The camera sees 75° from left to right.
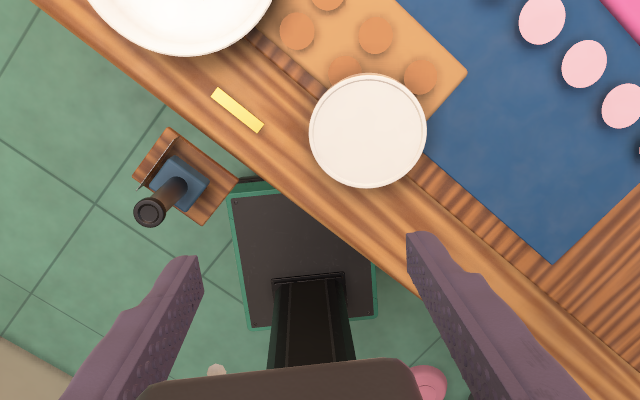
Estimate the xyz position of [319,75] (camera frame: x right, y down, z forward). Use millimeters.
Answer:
(-1, -164, 554)

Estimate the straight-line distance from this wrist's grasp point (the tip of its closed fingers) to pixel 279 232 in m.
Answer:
1.011

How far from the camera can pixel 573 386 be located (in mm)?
82

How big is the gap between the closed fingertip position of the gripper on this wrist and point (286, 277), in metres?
1.065

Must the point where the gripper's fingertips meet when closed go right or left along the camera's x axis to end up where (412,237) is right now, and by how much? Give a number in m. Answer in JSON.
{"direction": "right", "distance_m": 0.041}

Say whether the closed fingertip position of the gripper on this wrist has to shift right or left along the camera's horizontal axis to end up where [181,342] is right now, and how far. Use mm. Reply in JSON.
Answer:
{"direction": "left", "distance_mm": 38}

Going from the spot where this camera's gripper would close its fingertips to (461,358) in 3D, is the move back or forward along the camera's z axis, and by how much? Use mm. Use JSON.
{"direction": "back", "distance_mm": 59}

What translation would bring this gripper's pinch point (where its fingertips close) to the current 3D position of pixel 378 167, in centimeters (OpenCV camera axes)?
(8.6, -6.9, 40.6)

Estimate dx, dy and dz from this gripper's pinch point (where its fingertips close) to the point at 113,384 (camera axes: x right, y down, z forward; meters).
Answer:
(-0.041, 0.017, -0.071)

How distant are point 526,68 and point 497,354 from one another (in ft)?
1.872

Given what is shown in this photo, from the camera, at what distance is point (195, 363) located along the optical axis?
1573mm

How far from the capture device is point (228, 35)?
0.514 meters

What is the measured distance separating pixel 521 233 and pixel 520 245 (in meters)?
0.023

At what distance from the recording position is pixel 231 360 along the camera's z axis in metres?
1.575

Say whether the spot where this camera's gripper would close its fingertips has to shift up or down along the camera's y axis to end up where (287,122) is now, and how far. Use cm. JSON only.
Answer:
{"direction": "up", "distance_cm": 13.3}

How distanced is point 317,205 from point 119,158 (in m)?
0.957

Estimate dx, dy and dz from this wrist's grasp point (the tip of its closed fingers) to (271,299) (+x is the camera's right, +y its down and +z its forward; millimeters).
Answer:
(-136, 266, 1064)

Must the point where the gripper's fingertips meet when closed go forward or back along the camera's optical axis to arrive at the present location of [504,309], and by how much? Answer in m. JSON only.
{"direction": "back", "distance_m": 0.058}

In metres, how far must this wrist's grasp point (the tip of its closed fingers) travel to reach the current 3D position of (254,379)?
0.121

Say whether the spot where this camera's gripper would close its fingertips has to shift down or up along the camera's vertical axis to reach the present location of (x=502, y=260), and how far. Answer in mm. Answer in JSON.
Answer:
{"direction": "down", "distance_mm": 71}
